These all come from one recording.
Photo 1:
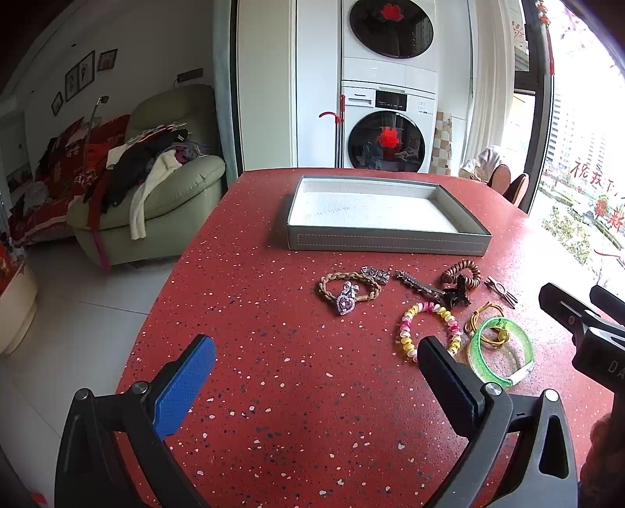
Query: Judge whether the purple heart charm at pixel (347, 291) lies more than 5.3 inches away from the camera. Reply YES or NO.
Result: YES
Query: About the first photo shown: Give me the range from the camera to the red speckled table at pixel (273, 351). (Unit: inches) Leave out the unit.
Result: 7.6
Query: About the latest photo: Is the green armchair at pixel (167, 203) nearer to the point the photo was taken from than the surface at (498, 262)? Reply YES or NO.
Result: NO
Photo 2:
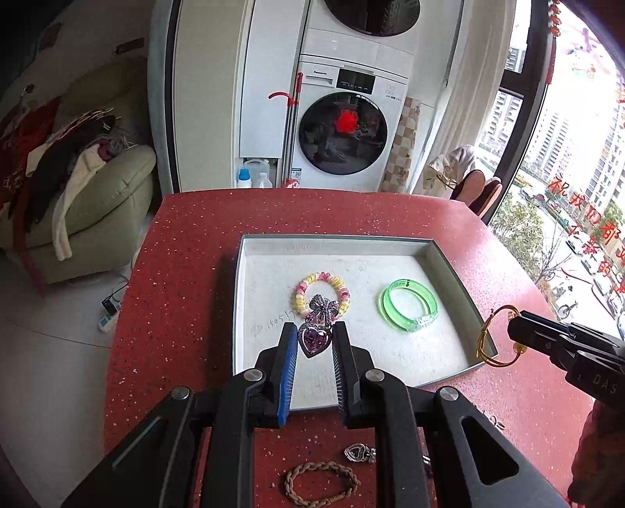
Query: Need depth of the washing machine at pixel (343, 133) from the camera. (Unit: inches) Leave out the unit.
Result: 45.5
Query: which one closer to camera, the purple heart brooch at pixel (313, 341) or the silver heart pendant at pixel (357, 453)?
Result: purple heart brooch
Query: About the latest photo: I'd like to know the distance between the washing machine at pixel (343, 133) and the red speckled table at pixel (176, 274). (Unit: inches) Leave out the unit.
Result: 46.8
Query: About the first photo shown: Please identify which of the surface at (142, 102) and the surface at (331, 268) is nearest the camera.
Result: surface at (331, 268)
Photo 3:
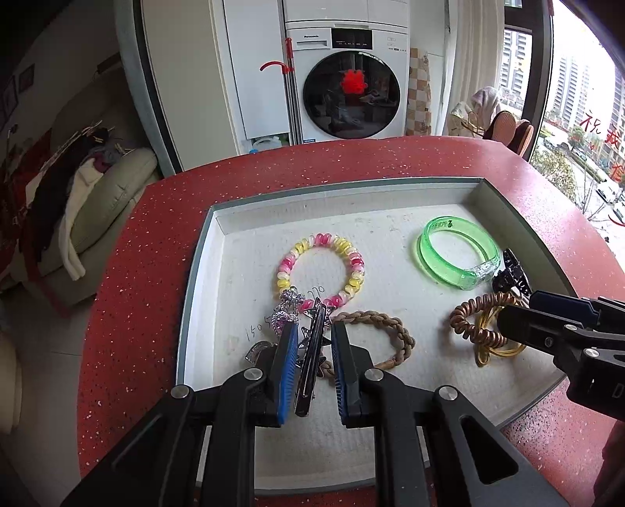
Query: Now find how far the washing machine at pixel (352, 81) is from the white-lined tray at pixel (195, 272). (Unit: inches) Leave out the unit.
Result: 46.9
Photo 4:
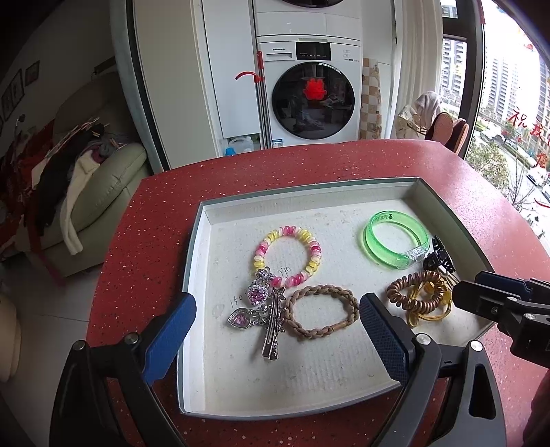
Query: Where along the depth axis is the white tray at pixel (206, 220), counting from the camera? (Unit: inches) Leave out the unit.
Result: 9.3
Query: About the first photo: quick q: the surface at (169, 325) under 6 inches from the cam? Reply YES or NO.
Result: NO
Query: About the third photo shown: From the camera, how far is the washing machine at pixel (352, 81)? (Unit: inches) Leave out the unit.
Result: 35.3
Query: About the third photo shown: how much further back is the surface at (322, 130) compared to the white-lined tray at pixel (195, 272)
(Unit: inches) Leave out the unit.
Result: 36.9
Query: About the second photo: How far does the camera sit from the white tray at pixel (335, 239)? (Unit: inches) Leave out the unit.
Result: 12.8
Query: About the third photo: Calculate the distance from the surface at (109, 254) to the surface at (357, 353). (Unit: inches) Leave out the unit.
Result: 38.1
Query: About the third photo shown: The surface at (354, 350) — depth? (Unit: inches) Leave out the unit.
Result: 3.8
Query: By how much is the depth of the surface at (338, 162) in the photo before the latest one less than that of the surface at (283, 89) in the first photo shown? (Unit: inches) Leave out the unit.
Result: 23.5
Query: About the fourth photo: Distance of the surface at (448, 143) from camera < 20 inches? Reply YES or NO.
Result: NO
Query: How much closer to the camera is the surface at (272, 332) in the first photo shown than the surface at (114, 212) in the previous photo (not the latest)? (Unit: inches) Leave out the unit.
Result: 13.9
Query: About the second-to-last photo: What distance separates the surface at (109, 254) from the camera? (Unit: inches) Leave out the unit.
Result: 25.8
